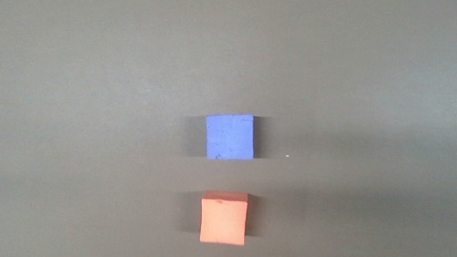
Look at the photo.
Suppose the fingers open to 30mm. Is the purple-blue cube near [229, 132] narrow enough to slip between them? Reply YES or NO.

NO

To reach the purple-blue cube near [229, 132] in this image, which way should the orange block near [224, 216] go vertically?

Up

